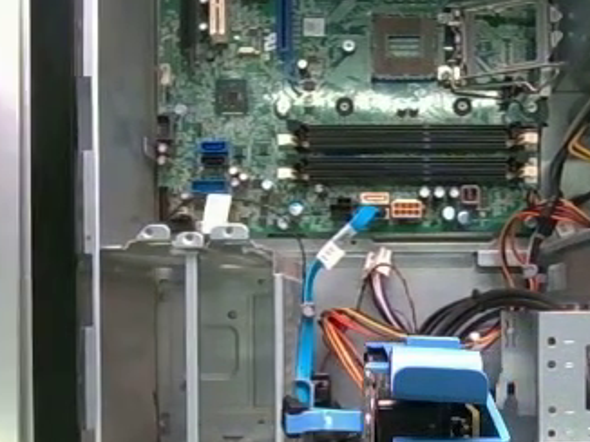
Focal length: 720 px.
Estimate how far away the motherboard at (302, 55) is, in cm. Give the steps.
Physical size ≈ 24.5 cm
Edge pixels: (160, 55), (551, 55)
Size in pixels = 551 − 160 = 391 px
Depth = focal length × physical size ÷ size in pixels = 720 × 24.5 ÷ 391 = 45.1 cm
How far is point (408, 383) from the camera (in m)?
0.119
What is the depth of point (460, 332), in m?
0.427
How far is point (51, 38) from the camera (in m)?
0.301
